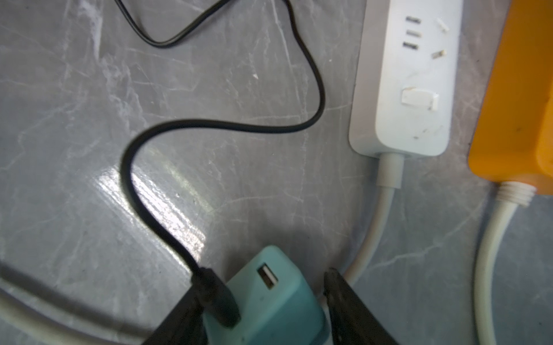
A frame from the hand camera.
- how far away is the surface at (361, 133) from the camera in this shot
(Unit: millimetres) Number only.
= 103
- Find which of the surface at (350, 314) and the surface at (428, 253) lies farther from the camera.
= surface at (428, 253)
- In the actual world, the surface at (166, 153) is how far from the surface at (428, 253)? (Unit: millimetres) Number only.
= 167
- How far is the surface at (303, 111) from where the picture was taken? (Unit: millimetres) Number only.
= 116
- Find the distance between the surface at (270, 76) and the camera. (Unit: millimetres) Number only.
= 115
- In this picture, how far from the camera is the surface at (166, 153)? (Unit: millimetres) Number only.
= 108
